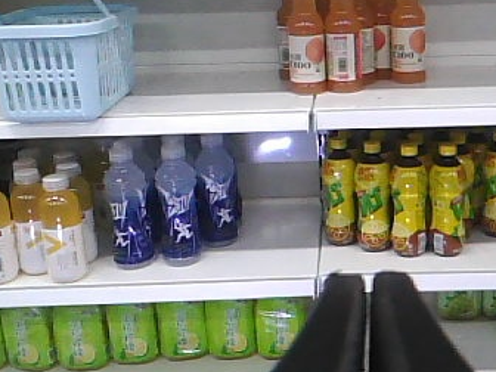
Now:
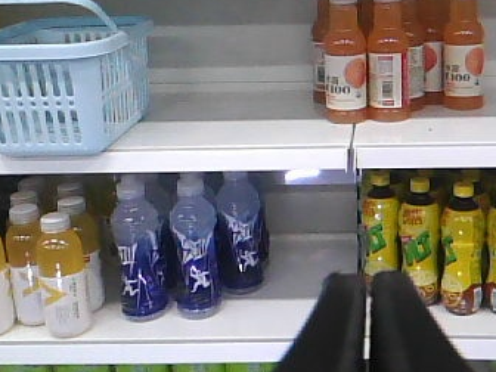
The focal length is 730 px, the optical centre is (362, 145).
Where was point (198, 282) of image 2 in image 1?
[181, 234]
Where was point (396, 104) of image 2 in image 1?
[350, 77]
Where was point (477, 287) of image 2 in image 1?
[422, 232]
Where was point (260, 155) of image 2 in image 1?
[234, 119]
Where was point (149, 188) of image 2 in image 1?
[136, 153]
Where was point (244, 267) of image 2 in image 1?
[220, 223]
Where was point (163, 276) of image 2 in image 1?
[150, 230]
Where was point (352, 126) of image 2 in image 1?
[312, 96]
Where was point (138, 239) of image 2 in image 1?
[128, 197]
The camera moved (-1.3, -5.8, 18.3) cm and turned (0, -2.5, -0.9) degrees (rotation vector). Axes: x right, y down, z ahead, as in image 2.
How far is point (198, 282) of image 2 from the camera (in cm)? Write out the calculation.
Same point in image 1: (181, 234)
Lens distortion: small
Corrected for the turn = (181, 234) rotated by (0, 2.5, 0.9) degrees = (213, 231)
Shift in y = 231 - 282 = -51 px
Pixels from centre = 231 - 145 = 86 px
Depth = (focal length * move down - pixels from centre * move ahead) / shift = (730 * (-5.8) - 86 * 18.3) / (-51) = (-4234 - 1573.8) / (-51) = -5807.8 / (-51) = 113.9 cm
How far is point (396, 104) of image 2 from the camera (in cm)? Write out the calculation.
Same point in image 1: (350, 77)
Lens distortion: small
Corrected for the turn = (350, 77) rotated by (0, 2.5, 0.9) degrees = (383, 77)
Shift in y = 77 - 104 = -27 px
Pixels from centre = 77 - 145 = -68 px
Depth = (focal length * move down - pixels from centre * move ahead) / shift = (730 * (-5.8) - (-68) * 18.3) / (-27) = (-4234 - (-1244.4)) / (-27) = -2989.6 / (-27) = 110.7 cm
